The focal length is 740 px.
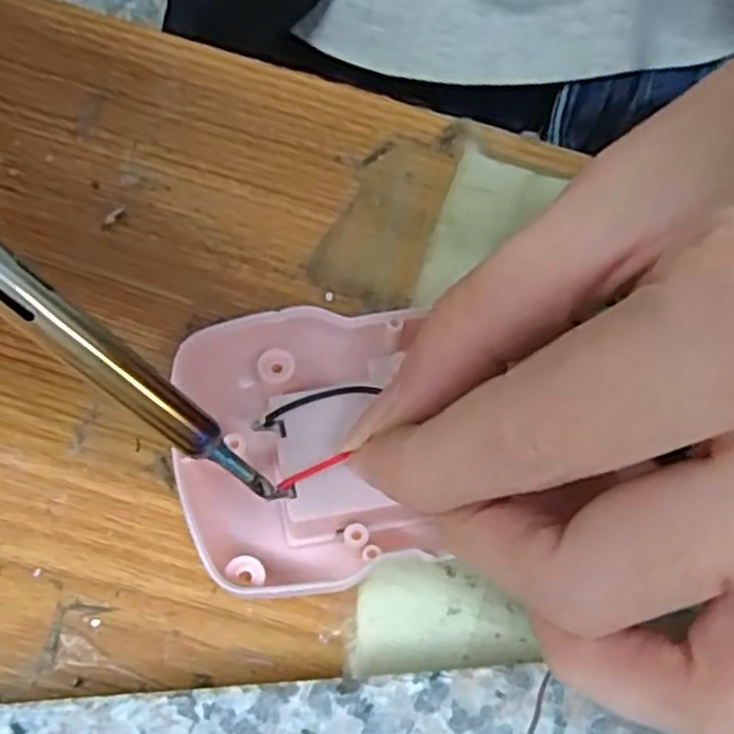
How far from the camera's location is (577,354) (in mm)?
93

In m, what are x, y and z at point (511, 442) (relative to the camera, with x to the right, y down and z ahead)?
(0.019, 0.011, 0.096)

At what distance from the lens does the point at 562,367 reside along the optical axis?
94 mm

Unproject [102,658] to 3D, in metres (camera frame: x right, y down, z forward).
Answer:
(-0.049, 0.055, 0.131)

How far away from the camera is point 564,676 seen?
0.11m

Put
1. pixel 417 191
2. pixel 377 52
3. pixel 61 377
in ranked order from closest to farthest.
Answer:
pixel 61 377 < pixel 417 191 < pixel 377 52

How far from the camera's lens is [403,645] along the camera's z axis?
0.438ft

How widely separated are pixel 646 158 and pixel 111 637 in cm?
12.0

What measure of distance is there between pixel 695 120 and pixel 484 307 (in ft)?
0.12

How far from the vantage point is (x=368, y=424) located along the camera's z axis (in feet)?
0.42

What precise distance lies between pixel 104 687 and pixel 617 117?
24.1 centimetres

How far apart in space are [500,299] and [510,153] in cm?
8.8

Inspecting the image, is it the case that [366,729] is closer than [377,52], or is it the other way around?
[366,729]

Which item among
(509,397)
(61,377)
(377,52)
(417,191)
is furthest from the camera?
(377,52)

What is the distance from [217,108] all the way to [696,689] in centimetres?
16.8

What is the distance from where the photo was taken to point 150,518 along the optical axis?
14.5 centimetres

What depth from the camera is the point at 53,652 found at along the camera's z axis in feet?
0.43

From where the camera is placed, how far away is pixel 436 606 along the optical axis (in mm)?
138

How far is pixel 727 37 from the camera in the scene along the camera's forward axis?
265 mm

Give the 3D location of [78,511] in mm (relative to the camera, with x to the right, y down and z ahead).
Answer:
(-57, 30, 145)

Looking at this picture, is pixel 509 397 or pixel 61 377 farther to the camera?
pixel 61 377

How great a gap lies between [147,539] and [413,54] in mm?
194
